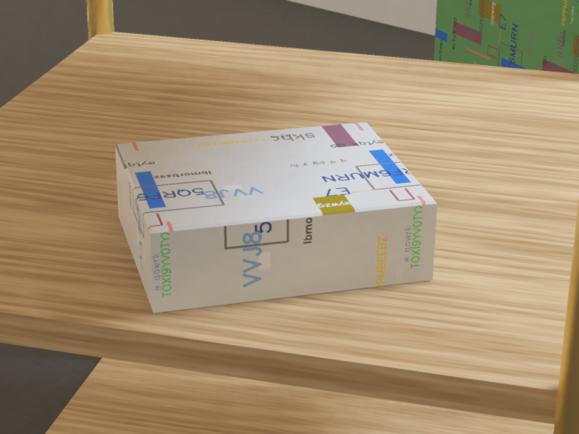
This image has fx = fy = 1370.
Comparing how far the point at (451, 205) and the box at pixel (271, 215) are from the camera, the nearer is the box at pixel (271, 215).
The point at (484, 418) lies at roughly 71.3 cm from the camera.
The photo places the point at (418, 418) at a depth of 71.3 cm.
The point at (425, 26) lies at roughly 423.2 cm from the camera.
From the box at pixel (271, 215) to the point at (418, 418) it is 30.7 cm.
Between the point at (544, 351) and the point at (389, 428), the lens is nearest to the point at (544, 351).
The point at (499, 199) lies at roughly 51.9 cm from the camera.
